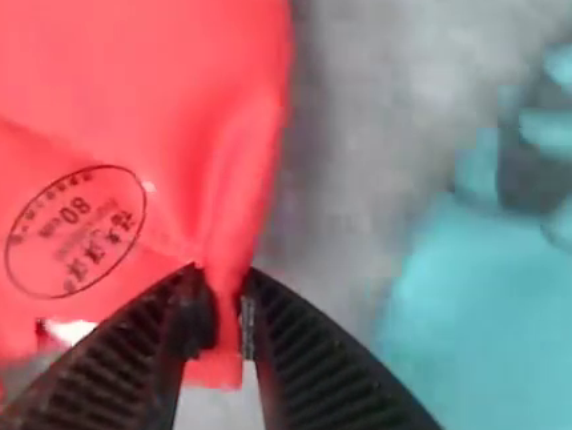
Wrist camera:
Who is nearer to the camera, the point at (566, 99) or the point at (470, 254)?
Answer:
The closer one is the point at (566, 99).
Find the depth of the point at (490, 293).
Answer:
Somewhere near 15.7 centimeters.
Find the real distance, not the image one, between the point at (467, 384) and the folded teal shirt at (530, 348).
Answer:
roughly 1.9 centimeters
Where along the depth axis is the folded teal shirt at (530, 348), counting from the camera?
Answer:
The camera is 16.1 centimeters from the folded teal shirt at (530, 348).
i need the depth for the point at (365, 64)
Answer:
I'd say 14.0 centimeters.
What depth would a depth sensor at the camera report for the point at (11, 204)?
Answer:
That's 15.5 centimeters.
What's the camera's distance to the point at (467, 384)?
Answer:
I'd estimate 16.5 centimeters.
